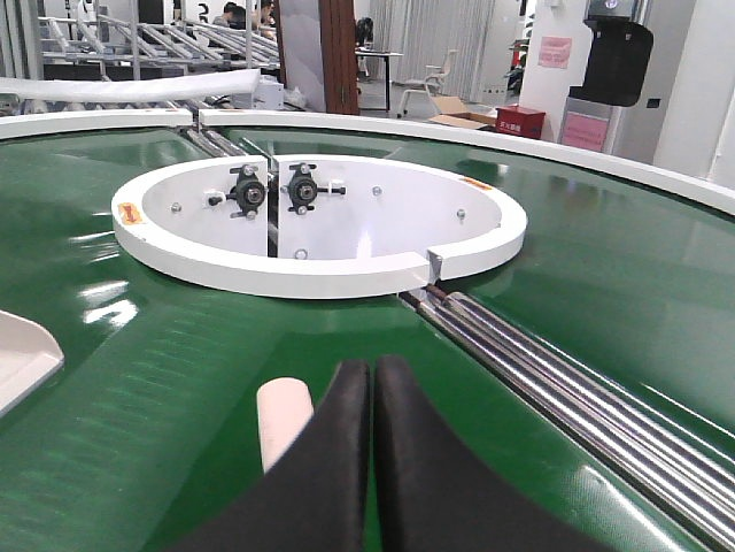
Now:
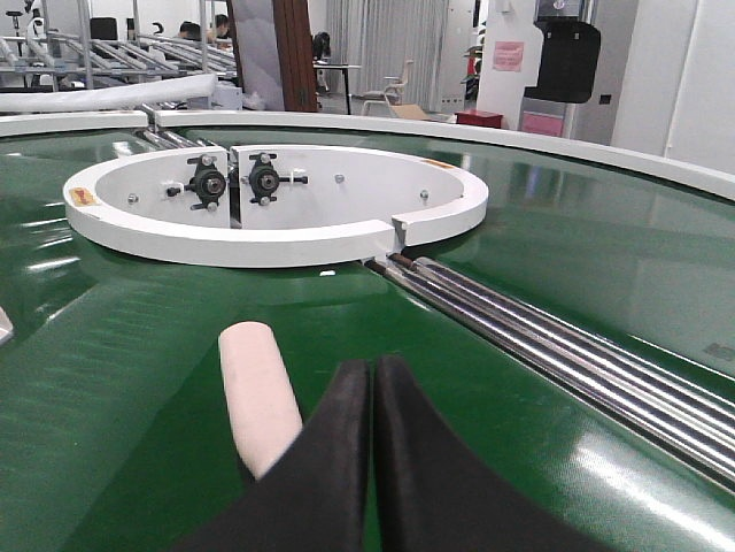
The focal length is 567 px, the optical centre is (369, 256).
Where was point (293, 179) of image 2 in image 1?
[331, 190]
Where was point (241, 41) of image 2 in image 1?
[286, 35]
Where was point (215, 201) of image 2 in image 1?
[254, 210]
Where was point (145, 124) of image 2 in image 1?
[189, 123]
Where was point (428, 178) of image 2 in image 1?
[466, 199]
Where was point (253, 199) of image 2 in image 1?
[291, 208]
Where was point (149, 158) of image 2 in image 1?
[193, 168]
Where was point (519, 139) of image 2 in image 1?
[559, 152]
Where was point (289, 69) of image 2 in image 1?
[332, 67]
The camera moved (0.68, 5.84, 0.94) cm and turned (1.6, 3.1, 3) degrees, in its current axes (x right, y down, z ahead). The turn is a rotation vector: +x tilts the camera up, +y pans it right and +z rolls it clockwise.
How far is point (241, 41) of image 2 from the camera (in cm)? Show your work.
Match in image 1: (286, 35)
Lens distortion: small
Corrected for the turn = (286, 35) rotated by (-1.6, -3.1, -3) degrees = (244, 56)
Parallax in y = 56 - 41 = 15 px
Pixels from centre = 56 - 256 = -200 px
Depth = (focal length · move down - pixels from centre · move ahead) / parallax = (567 · 5.84 - (-200) · 0.94) / 15 = (3311.28 - (-188)) / 15 = 3499.28 / 15 = 233.3 cm
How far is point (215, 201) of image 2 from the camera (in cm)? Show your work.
Match in image 1: (254, 210)
Lens distortion: small
Corrected for the turn = (254, 210) rotated by (-1.6, -3.1, -3) degrees = (220, 232)
Parallax in y = 232 - 201 = 31 px
Pixels from centre = 232 - 256 = -24 px
Depth = (focal length · move down - pixels from centre · move ahead) / parallax = (567 · 5.84 - (-24) · 0.94) / 31 = (3311.28 - (-22.56)) / 31 = 3333.84 / 31 = 107.5 cm
